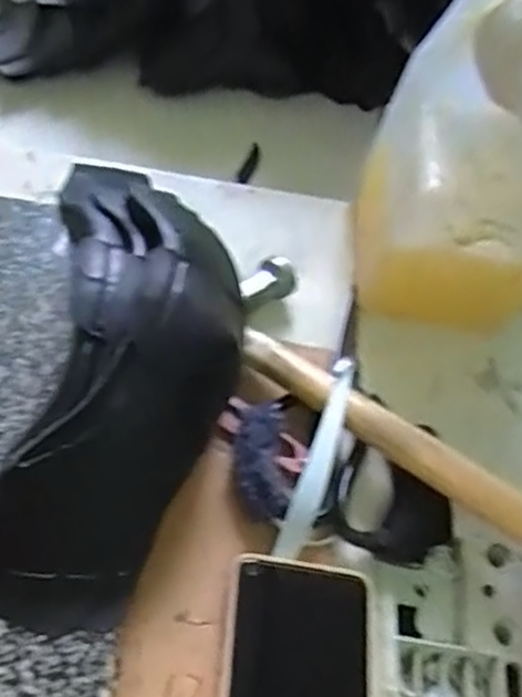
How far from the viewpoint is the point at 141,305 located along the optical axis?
372mm

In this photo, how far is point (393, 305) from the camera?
52.4 centimetres

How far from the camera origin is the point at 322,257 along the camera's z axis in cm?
53.9

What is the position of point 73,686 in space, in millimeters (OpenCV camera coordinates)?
(-90, 164, 335)

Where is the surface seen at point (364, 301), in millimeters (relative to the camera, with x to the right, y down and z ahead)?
(67, -30, 531)

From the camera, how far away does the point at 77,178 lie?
0.55 meters

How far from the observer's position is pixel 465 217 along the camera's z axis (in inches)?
17.77

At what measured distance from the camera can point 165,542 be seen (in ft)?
1.34

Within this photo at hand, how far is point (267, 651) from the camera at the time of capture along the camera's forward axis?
1.39 m

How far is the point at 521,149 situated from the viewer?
431mm

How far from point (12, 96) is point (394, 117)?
31.9cm

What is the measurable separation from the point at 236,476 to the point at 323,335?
0.14 m

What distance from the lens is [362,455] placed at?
1.480ft

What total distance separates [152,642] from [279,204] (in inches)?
13.03

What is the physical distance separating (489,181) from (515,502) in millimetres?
174

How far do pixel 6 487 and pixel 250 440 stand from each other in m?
0.15

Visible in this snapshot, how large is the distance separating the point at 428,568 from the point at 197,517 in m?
0.14

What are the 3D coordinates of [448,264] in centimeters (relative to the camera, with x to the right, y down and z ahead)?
(10.9, -4.8, 47.7)
